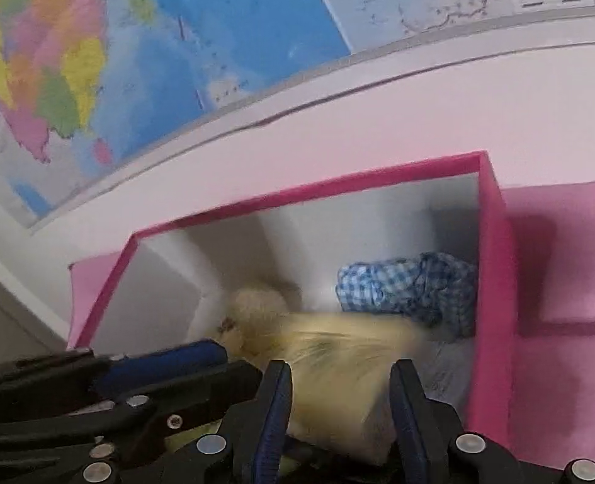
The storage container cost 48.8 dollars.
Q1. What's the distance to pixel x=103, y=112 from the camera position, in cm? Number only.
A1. 30.0

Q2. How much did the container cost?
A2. The container cost 48.8 dollars.

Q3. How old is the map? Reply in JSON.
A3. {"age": null, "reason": "can't tell from the photo"}

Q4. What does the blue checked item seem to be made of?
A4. Fabric, probably woven cloth

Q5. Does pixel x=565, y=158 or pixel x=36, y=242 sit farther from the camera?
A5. pixel x=36, y=242

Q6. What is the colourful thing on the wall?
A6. It is a map.

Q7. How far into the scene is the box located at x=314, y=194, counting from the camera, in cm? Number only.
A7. 20.5

